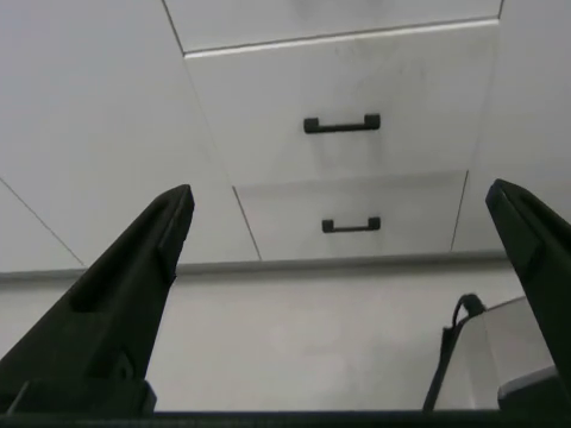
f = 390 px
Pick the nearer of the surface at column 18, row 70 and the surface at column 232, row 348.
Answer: surface at column 18, row 70
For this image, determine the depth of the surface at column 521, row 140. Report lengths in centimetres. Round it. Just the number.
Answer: 52
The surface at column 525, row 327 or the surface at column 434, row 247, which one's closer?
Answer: surface at column 525, row 327
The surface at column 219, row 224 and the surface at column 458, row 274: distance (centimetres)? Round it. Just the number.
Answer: 49
